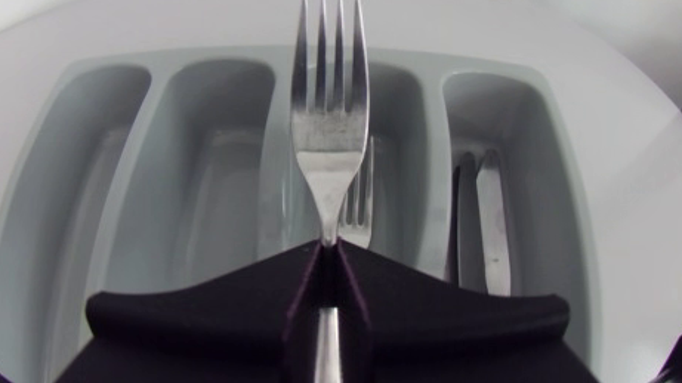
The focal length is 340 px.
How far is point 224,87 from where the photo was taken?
0.512 ft

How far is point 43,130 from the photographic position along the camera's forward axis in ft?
0.44

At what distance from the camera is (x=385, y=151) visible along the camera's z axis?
0.17 m

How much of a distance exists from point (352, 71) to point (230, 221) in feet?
0.35

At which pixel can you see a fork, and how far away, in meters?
[330, 132], 0.097 meters

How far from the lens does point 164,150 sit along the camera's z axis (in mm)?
146

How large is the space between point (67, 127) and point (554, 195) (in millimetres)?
267

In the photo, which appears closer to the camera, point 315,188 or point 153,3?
point 315,188

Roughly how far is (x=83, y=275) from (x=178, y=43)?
0.20 metres

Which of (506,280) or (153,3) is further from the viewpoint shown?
(153,3)

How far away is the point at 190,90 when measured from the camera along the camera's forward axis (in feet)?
0.50

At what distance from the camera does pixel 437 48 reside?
0.777 ft

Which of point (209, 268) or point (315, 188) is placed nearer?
point (315, 188)

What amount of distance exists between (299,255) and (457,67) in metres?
0.12

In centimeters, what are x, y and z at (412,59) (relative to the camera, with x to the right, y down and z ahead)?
(3.3, -6.0, 14.5)

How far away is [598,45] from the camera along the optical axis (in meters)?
0.26

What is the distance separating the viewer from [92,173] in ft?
0.58

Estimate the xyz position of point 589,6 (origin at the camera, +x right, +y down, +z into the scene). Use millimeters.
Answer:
(374, -261, 340)
